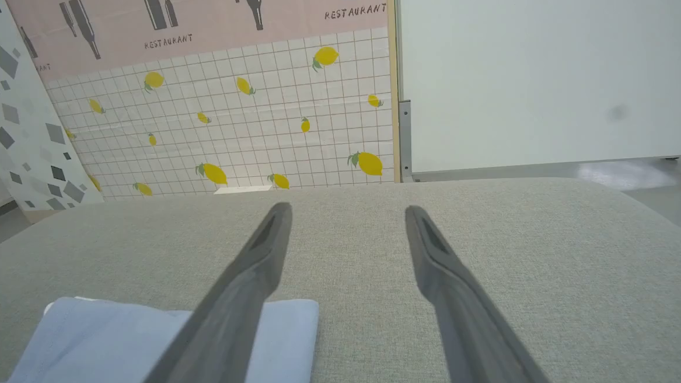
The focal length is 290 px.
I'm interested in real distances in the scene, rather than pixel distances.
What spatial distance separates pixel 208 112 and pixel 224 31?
0.271 m

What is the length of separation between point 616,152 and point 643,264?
1.065m

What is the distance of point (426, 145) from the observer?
43.06 inches

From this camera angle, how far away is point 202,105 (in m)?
0.980

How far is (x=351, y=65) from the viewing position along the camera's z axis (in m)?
0.862

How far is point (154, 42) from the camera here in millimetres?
898

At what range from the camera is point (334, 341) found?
23.7 cm

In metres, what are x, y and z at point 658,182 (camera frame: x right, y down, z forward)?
(1.215, -0.034, 1.059)

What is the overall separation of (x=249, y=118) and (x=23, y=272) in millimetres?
712

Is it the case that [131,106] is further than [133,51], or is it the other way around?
[131,106]

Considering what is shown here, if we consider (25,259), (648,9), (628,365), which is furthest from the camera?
(648,9)

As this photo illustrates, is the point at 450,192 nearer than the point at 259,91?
Yes

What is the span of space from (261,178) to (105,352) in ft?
2.849

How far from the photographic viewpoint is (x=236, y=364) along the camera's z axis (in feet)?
0.213

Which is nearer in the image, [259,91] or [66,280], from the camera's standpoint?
[66,280]

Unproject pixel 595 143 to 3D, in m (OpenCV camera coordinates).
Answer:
(0.923, -0.172, 1.022)

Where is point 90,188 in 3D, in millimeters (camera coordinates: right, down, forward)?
(-1086, -11, 1224)

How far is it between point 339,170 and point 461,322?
96.3 centimetres

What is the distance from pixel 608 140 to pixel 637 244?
99.7cm

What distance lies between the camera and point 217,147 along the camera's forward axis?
3.439 ft

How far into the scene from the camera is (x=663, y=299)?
0.234 metres

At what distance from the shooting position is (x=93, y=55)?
939 mm

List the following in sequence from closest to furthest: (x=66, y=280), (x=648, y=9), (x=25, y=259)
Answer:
(x=66, y=280) → (x=25, y=259) → (x=648, y=9)
